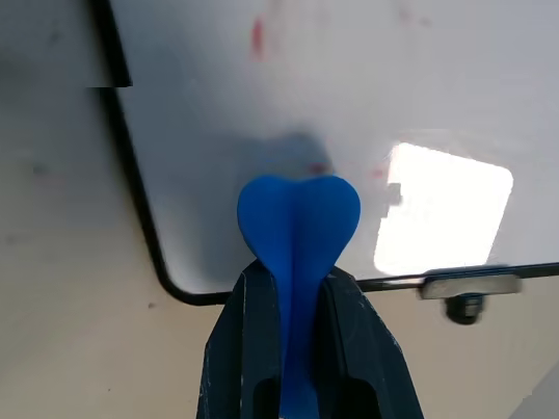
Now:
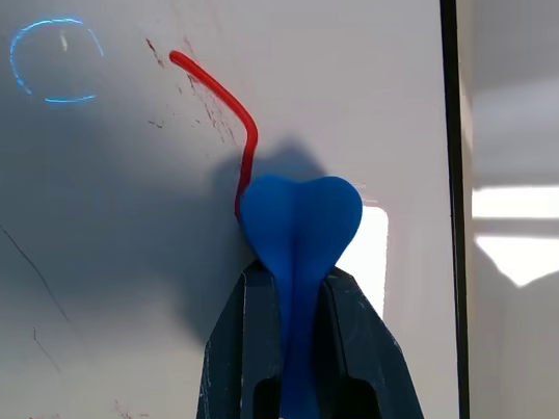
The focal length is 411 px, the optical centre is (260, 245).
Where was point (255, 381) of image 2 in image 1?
on the gripper
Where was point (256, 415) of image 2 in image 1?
on the gripper
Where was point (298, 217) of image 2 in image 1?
moved
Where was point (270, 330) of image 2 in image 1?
on the gripper
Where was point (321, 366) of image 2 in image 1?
on the gripper
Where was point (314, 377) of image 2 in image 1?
on the gripper
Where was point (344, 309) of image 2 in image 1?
on the gripper
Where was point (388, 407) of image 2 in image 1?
on the gripper
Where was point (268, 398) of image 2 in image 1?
on the gripper
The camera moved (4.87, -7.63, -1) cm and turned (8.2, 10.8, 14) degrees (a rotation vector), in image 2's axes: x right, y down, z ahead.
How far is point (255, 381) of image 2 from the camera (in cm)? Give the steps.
In image 1: it moves with the camera, so can't triangulate
Depth ≈ 7.5 cm
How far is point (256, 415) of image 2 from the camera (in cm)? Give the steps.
In image 1: it moves with the camera, so can't triangulate
Depth ≈ 7.1 cm
